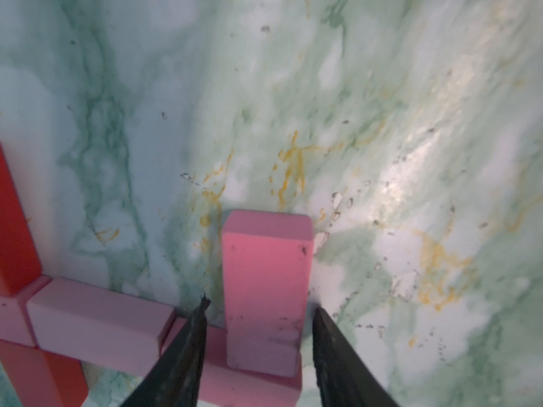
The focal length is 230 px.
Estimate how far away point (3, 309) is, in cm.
9.9
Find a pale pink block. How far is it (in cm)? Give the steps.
Position in the image: (107, 328)
Edges: (27, 305), (161, 343)
Apparent size = sqrt((161 - 27)^2 + (343 - 305)^2) = 139 px
Real size ≈ 6.1 cm
Depth = focal length * real size / apparent size = 230 * 6.1 / 139 = 10.1 cm
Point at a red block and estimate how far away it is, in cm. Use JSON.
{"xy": [46, 376], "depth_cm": 11.6}
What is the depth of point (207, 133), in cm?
7.5
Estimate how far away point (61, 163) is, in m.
0.088
